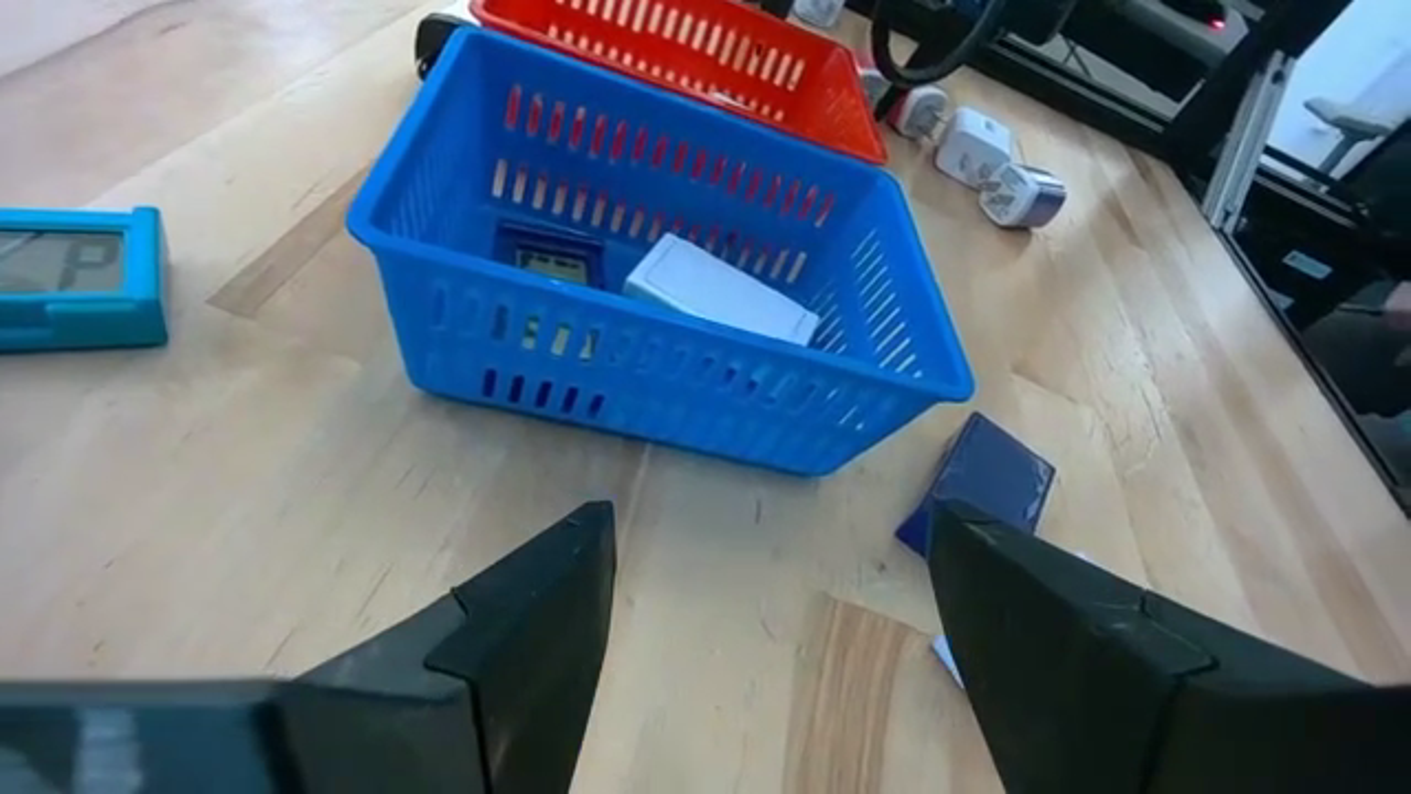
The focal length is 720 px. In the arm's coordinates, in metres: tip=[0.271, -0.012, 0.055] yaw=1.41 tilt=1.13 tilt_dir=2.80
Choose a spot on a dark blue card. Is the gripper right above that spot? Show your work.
Dark blue card: at (984, 479)
Where the gripper would land: (642, 698)
Offset right in the image ≈ 0.101 m
Offset up in the image ≈ 0.075 m
Image right, in the arm's axes = (cos(yaw), sin(yaw)) = (cos(1.41), sin(1.41)) = (0.160, 0.987)
Image up, in the arm's axes = (-sin(yaw), cos(yaw)) = (-0.987, 0.160)
Move = offset right * image right + offset up * image up = 0.101 * (0.160, 0.987) + 0.075 * (-0.987, 0.160) = (-0.058, 0.112) m
New position = tip + move = (0.271, -0.012) + (-0.058, 0.112) = (0.213, 0.100) m
Distance to move = sqrt((-0.058)^2 + 0.112^2) = 0.126 m
Lined up (within 0.02 m)? 0.126 >= 0.02, so no
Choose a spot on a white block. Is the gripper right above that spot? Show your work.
White block: at (724, 296)
Where the gripper would land: (642, 698)
Offset right in the image ≈ 0.014 m
Offset up in the image ≈ 0.127 m
Image right, in the arm's axes = (cos(yaw), sin(yaw)) = (cos(1.41), sin(1.41)) = (0.160, 0.987)
Image up, in the arm's axes = (-sin(yaw), cos(yaw)) = (-0.987, 0.160)
Move = offset right * image right + offset up * image up = 0.014 * (0.160, 0.987) + 0.127 * (-0.987, 0.160) = (-0.123, 0.034) m
New position = tip + move = (0.271, -0.012) + (-0.123, 0.034) = (0.148, 0.022) m
Distance to move = sqrt((-0.123)^2 + 0.034^2) = 0.128 m
Lined up (within 0.02 m)? 0.128 >= 0.02, so no
